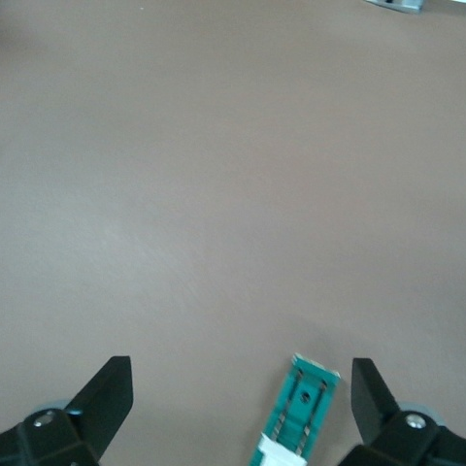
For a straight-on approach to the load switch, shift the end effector 4.0 cm right and 9.6 cm down.
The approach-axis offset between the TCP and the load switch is 13.3 cm.
